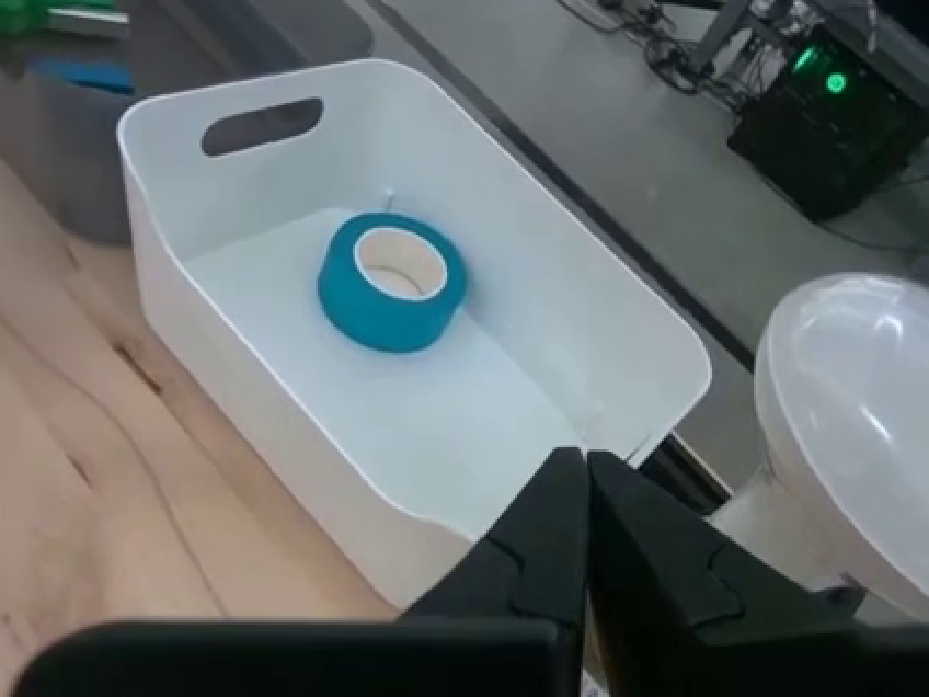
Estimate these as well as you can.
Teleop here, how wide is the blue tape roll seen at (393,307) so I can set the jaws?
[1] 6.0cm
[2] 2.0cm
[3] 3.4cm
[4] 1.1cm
[1] 6.0cm

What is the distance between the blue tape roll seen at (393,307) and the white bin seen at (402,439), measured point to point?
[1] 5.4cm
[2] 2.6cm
[1] 5.4cm

